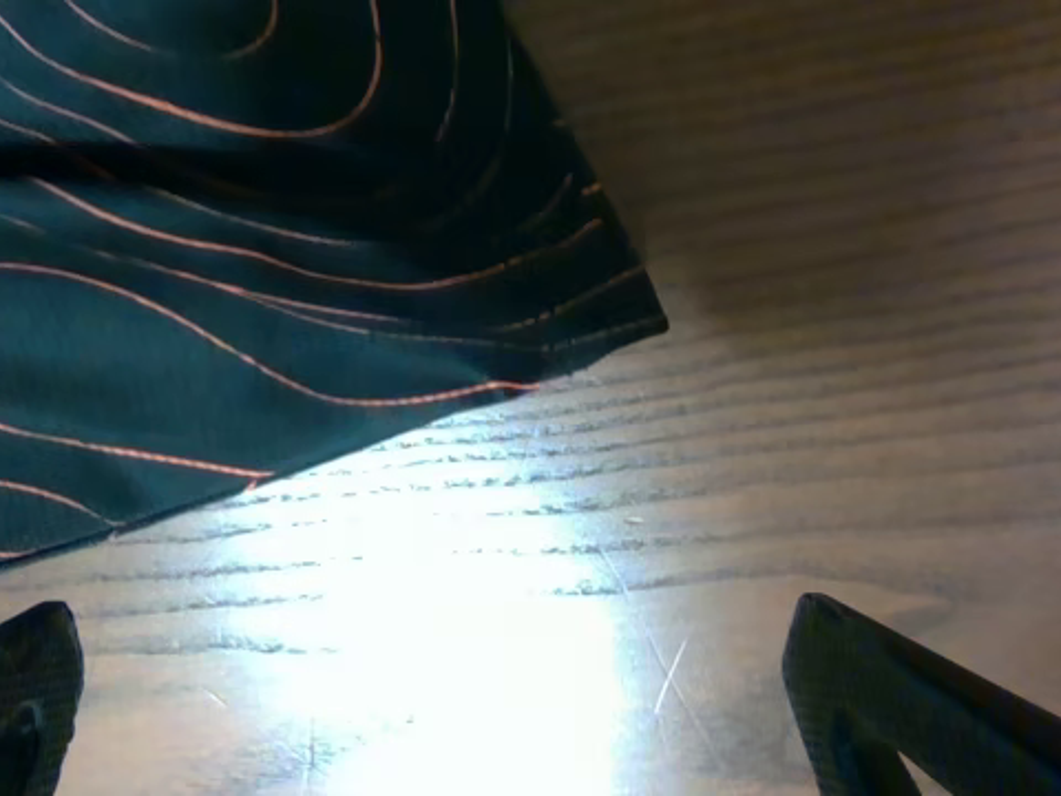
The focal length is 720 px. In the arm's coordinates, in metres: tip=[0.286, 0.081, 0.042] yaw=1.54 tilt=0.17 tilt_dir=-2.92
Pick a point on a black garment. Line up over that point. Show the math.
Black garment: pixel (155, 242)
Where the gripper would land: (439, 494)
Gap right in the image ≈ -0.055 m
Gap up in the image ≈ 0.051 m
Image right, in the arm's axes = (cos(yaw), sin(yaw)) = (cos(1.54), sin(1.54)) = (0.031, 1.000)
Image up, in the arm's axes = (-sin(yaw), cos(yaw)) = (-1.000, 0.031)
Move = gap right * image right + gap up * image up = -0.055 * (0.031, 1.000) + 0.051 * (-1.000, 0.031) = (-0.053, -0.053) m
New position = tip + move = (0.286, 0.081) + (-0.053, -0.053) = (0.233, 0.028) m
Distance to move = sqrt((-0.053)^2 + (-0.053)^2) = 0.075 m
Lined up before the move (within 0.02 m)? 0.075 >= 0.02, so no
